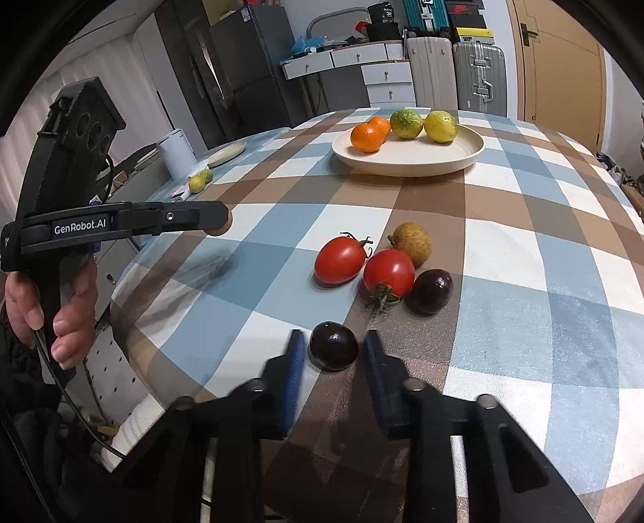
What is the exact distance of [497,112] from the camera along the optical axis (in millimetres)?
1052

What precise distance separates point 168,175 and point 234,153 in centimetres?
53.0

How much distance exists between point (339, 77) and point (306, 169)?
2091 mm

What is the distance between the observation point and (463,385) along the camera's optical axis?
102 millimetres

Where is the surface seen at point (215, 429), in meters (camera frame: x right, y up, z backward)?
(-0.038, -0.049, -0.062)

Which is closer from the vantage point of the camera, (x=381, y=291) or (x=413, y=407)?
(x=413, y=407)

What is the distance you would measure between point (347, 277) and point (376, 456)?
0.103 metres

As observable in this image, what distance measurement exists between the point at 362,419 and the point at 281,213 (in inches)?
7.94

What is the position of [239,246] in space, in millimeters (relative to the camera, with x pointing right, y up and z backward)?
(-89, 31, -221)

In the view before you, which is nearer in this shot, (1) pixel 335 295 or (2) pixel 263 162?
(1) pixel 335 295

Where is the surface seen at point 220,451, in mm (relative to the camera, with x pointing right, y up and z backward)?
(-29, -45, -48)

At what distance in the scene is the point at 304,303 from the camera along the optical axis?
0.158 metres

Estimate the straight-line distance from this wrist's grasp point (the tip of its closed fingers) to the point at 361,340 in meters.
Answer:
0.015

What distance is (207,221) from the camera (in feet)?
0.461

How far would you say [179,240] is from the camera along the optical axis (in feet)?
0.888

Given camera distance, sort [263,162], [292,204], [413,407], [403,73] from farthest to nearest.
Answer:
1. [403,73]
2. [263,162]
3. [292,204]
4. [413,407]

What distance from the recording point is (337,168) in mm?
284

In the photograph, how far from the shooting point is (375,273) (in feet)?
0.430

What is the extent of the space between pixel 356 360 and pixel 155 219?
0.135 m

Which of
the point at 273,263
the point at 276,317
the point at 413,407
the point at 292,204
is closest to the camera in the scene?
the point at 413,407

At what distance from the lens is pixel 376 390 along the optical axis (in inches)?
3.24

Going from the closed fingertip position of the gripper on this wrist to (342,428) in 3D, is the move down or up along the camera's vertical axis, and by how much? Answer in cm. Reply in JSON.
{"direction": "down", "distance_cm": 3.6}

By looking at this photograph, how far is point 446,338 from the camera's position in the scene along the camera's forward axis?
120 mm

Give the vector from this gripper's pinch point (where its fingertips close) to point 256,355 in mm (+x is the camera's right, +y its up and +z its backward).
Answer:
(-48, -10, -11)

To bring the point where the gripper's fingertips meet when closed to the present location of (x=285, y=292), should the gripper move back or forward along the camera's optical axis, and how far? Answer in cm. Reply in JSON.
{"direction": "forward", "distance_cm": 4.0}

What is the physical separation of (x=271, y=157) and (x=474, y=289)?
388 millimetres
